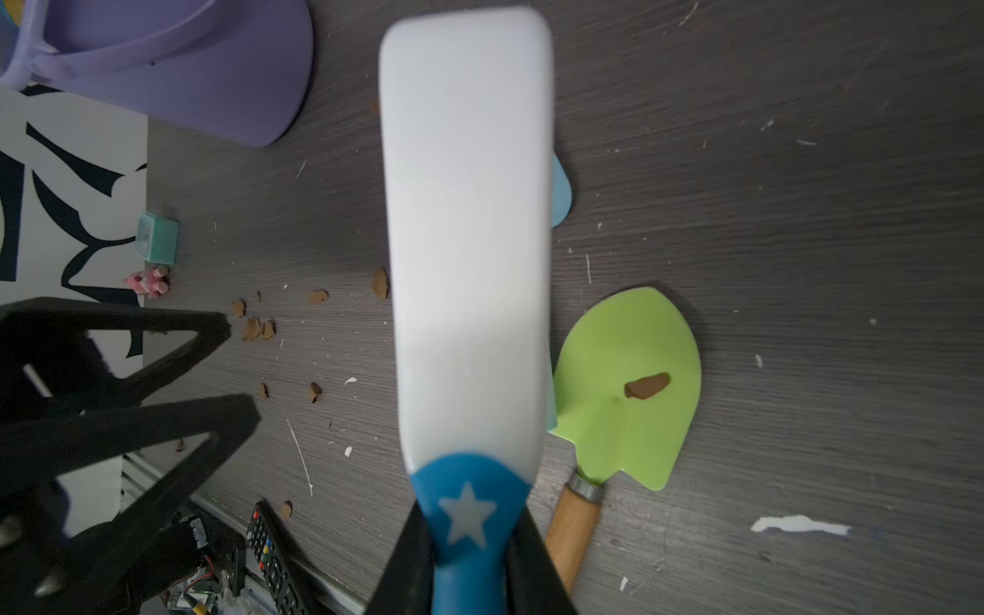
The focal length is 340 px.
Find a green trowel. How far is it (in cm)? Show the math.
Pixel: (627, 374)
Edges: (562, 437), (681, 443)
Apparent size = √((681 − 562)² + (443 − 437)²) = 119 px
Actual size ≈ 6.3 cm
Distance from the camera = focal length × actual size / apparent size = 340 × 6.3 / 119 = 18.0 cm
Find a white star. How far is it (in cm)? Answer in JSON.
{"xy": [466, 511], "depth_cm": 6.9}
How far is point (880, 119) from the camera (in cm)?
14.7
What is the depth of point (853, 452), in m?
0.148
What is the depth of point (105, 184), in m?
0.550
